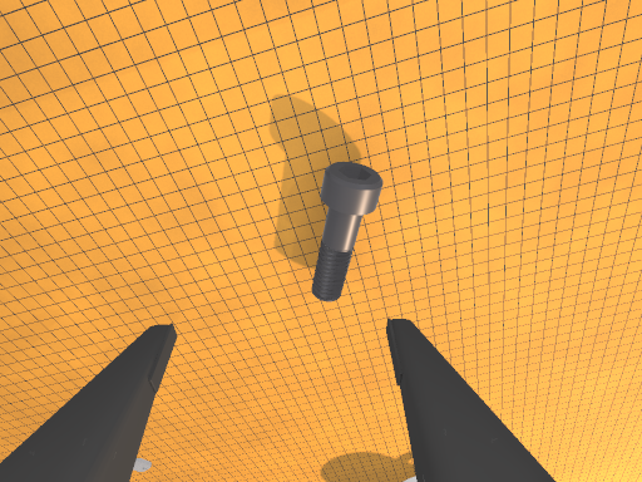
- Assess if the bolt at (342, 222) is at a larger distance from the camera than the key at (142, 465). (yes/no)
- No.
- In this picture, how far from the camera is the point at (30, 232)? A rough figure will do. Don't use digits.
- Twenty-two centimetres.
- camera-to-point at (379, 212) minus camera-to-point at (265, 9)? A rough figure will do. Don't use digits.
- Six centimetres.
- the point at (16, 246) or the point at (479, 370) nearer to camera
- The point at (16, 246).
